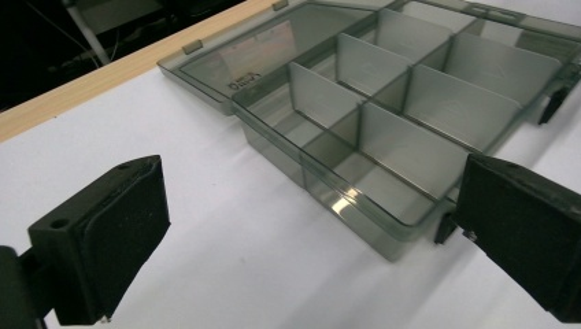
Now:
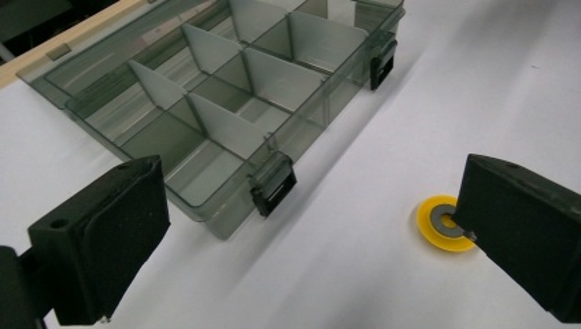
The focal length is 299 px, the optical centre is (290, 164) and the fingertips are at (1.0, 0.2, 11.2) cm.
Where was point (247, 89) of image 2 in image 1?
[396, 107]
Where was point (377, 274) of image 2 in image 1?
out of view
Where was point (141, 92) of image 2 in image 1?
[286, 94]
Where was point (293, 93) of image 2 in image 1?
[462, 118]
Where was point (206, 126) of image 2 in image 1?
[364, 139]
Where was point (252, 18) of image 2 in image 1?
[402, 35]
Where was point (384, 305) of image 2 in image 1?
out of view
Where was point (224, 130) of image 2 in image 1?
[388, 145]
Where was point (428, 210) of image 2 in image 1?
out of view
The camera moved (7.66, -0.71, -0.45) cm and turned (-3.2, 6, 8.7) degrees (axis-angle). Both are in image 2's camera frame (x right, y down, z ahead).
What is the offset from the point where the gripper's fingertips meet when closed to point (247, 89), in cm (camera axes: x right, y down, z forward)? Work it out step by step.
Match in image 1: (396, 107)
Lens distortion: small
With the camera's turn undone = (396, 107) rotated by (3.2, -6, -8.7) degrees = (352, 79)
Parallax in x = 352 - 247 = 105 px
Pixels from centre = 352 - 290 = 62 px
Depth = (focal length * move right - pixels from centre * move ahead) / parallax = (299 * 7.66 - 62 * (-0.45)) / 105 = (2290.34 - (-27.9)) / 105 = 2318.24 / 105 = 22.1 cm
Right of the camera = (x - centre x) * depth / focal length = (247 - 290) * 22.1 / 299 = -3.2 cm
Down from the camera = (y - centre y) * depth / focal length = (89 - 164) * 22.1 / 299 = -5.5 cm
Offset = (right, down, depth) - fingertips = (-3.2, -5.5, 22.1) - (1.0, 0.2, 11.2) = (-4.2, -5.7, 10.9) cm
Between the fingers? no
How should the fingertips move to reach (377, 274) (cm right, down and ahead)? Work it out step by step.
Match in image 1: out of view, so can't triangulate
Depth by eye ~ 14.1 cm
Right of the camera = (x - centre x) * depth / focal length = (377 - 290) * 14.1 / 299 = 4.1 cm
Down from the camera = (y - centre y) * depth / focal length = (274 - 164) * 14.1 / 299 = 5.2 cm
Offset = (right, down, depth) - fingertips = (4.1, 5.2, 14.1) - (1.0, 0.2, 11.2) = (3.1, 5.0, 2.9) cm
Between the fingers? no
